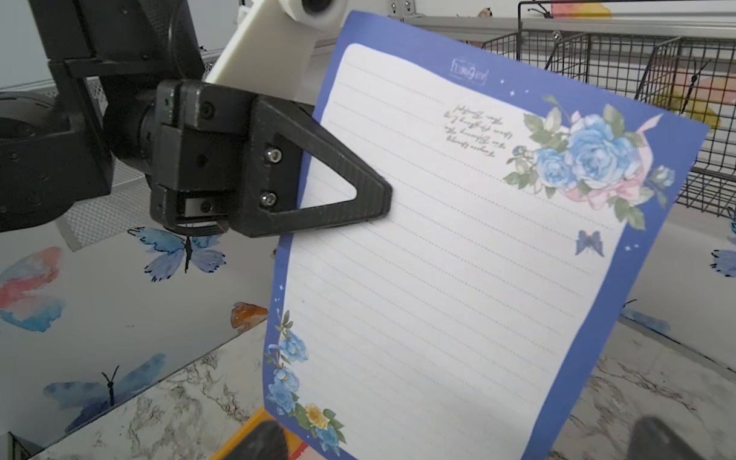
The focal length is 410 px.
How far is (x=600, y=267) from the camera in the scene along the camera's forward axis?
0.435ft

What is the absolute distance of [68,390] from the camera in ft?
2.25

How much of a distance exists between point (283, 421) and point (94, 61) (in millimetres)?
202

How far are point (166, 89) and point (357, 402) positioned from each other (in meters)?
0.16

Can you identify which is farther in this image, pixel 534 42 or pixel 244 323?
pixel 244 323

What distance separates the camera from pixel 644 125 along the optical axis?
119 mm

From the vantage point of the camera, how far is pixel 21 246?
23.82 inches

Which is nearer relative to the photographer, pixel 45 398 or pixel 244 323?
pixel 45 398

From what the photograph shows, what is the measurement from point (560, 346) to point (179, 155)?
6.81 inches

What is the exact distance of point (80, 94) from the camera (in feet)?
0.76

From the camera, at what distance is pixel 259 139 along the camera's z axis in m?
0.20

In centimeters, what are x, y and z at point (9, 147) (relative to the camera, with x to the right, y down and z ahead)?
(-16.0, -3.6, 22.2)

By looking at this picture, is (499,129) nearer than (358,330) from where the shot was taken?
Yes

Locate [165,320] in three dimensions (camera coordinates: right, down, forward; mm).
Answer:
(-309, 132, 728)

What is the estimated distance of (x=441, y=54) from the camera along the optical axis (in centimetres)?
16.3

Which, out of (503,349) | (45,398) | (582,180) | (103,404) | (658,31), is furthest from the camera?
(103,404)

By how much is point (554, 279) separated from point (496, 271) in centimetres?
2.3

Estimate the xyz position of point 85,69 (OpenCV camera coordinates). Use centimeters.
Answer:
(-13.5, -7.4, 22.8)

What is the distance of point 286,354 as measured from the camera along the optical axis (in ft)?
0.79

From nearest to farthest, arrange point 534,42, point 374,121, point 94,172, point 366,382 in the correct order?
1. point 374,121
2. point 366,382
3. point 94,172
4. point 534,42

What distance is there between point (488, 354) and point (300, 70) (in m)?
0.16

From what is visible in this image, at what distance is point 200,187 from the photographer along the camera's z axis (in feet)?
0.66

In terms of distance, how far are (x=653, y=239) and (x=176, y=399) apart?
669 mm
